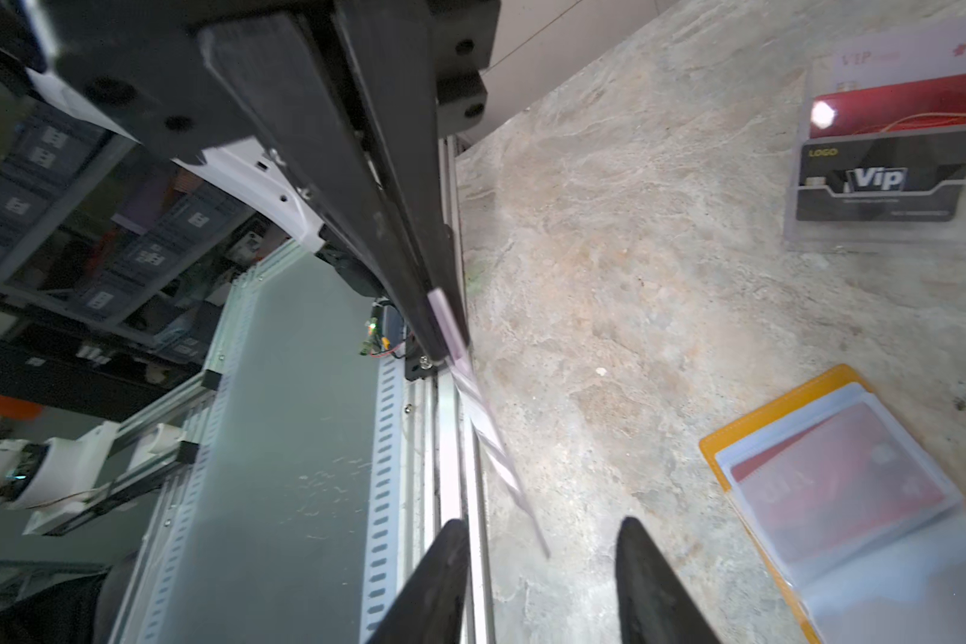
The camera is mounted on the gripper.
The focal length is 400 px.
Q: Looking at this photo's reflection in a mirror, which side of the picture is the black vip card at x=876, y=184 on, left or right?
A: left
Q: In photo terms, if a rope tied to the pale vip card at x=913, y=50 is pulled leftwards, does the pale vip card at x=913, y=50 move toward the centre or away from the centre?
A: toward the centre
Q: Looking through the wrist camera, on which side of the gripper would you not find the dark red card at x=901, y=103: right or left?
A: left
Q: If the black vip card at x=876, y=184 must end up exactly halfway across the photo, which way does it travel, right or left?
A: left
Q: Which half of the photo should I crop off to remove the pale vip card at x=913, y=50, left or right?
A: right
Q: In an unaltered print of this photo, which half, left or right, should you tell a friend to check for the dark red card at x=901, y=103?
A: right
